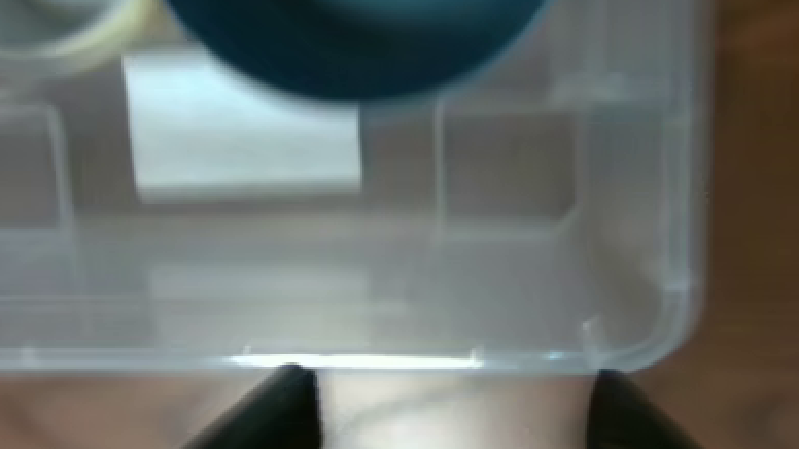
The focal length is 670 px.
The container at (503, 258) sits 26.5 centimetres from the gripper's fingertips.
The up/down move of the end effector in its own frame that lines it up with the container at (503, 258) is 11.7 centimetres down.
